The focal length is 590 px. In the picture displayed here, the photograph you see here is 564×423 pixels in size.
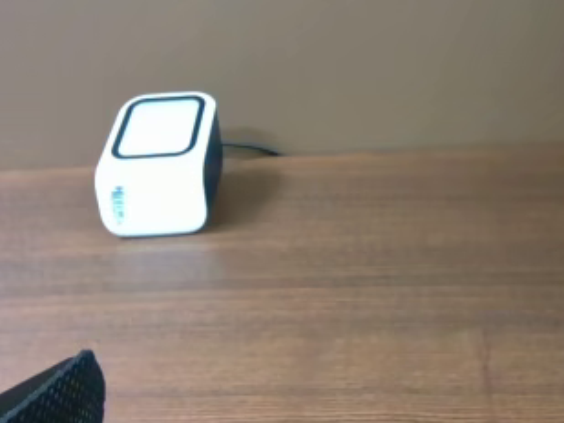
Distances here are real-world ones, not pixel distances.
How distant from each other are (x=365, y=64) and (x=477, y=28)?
0.387 ft

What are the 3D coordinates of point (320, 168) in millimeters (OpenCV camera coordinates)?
(41, -45, 614)

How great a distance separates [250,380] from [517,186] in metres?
0.31

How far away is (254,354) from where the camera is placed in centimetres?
38.6

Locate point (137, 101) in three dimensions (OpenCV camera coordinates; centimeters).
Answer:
(-13.1, -10.4, 57.7)

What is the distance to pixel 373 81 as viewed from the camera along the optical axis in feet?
1.97

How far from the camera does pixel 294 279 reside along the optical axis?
44.9 cm

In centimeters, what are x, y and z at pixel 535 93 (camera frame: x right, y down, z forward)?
(26.6, -12.3, 58.1)

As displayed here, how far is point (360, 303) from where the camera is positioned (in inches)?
16.27

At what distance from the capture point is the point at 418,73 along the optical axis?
0.59 metres

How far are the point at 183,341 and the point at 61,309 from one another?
0.11 meters

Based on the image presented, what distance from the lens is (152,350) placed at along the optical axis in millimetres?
403

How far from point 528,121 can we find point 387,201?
7.79 inches

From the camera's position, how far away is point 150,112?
0.56m

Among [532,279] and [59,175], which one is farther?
[59,175]

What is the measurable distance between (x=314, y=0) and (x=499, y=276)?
32.1cm

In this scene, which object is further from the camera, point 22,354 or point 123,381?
point 22,354

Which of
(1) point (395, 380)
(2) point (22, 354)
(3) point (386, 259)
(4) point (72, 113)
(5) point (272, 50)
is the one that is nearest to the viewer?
(1) point (395, 380)

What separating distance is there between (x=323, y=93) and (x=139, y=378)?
1.131 feet

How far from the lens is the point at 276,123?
638 millimetres

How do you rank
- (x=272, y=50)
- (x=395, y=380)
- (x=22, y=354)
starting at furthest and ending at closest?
(x=272, y=50), (x=22, y=354), (x=395, y=380)

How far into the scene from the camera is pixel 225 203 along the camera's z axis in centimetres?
56.9
